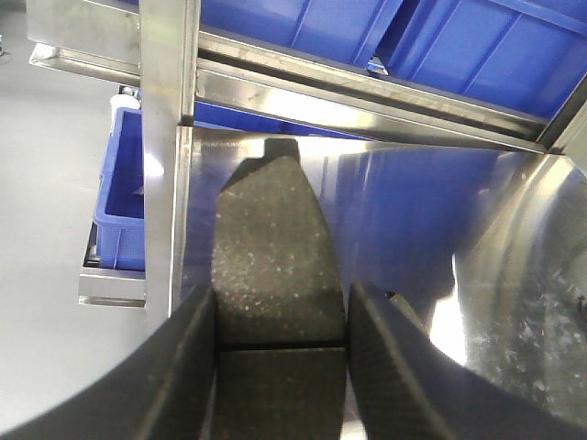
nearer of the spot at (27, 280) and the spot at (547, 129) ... spot at (547, 129)
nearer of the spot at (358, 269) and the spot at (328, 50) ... spot at (358, 269)
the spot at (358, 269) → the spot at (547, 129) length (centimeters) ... 47
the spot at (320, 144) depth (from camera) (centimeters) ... 61
